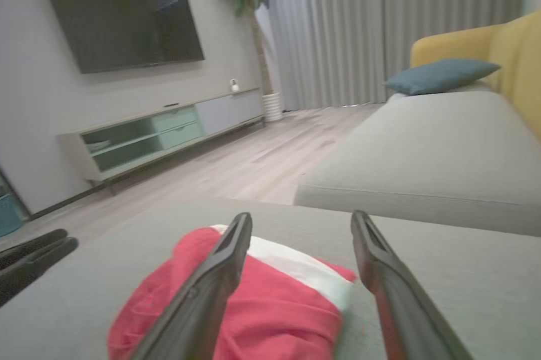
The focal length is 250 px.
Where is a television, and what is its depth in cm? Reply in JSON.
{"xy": [127, 32], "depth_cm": 199.5}
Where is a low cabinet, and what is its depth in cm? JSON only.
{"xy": [168, 135], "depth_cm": 214.7}
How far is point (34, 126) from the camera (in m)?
1.625
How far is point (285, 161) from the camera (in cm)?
185.4
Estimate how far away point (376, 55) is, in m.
3.188
